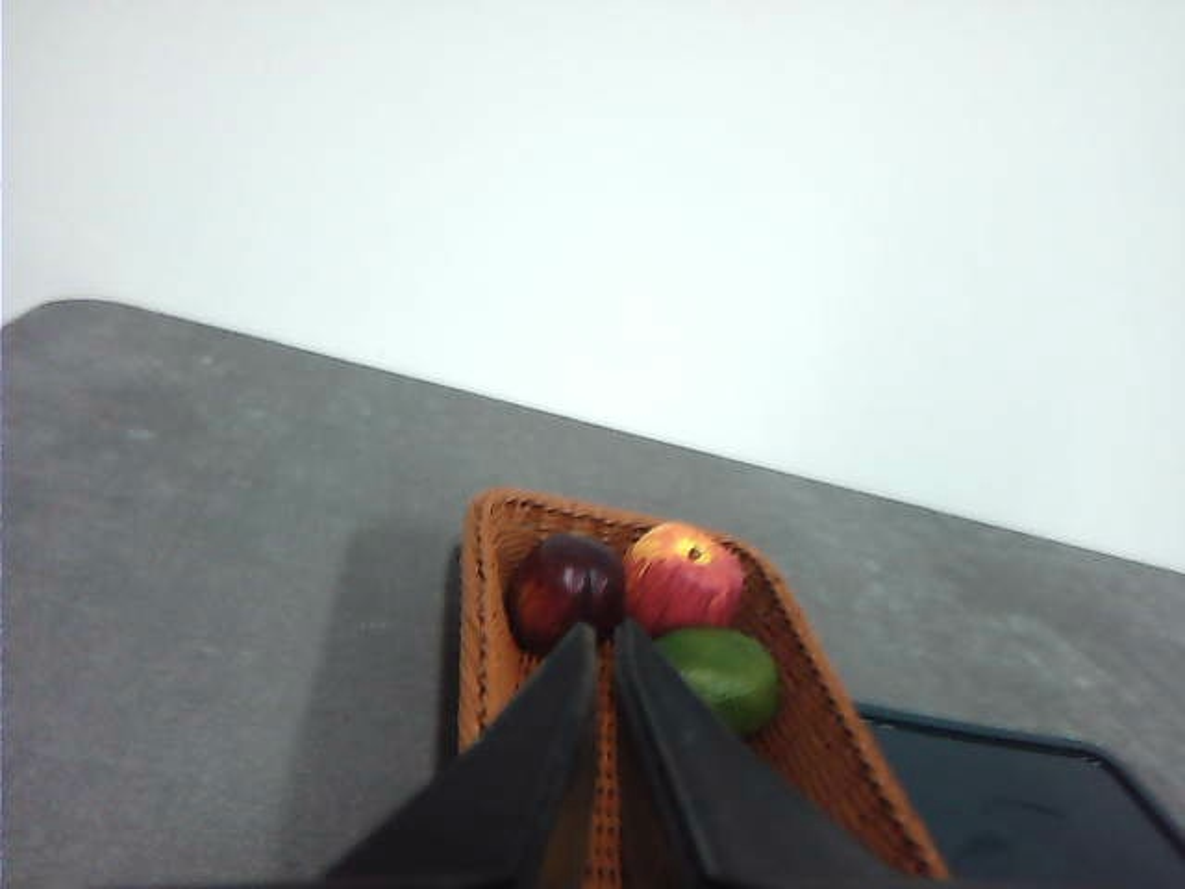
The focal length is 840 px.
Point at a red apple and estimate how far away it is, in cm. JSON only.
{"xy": [684, 576], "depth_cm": 45.0}
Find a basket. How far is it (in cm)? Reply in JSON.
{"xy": [486, 613], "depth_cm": 38.5}
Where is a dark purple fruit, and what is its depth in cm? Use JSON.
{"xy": [565, 584], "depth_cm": 43.2}
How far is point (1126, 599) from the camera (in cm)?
85.8
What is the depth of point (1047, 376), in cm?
85.2
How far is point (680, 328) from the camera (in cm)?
77.7
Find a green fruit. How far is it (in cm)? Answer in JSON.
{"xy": [723, 673], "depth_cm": 41.1}
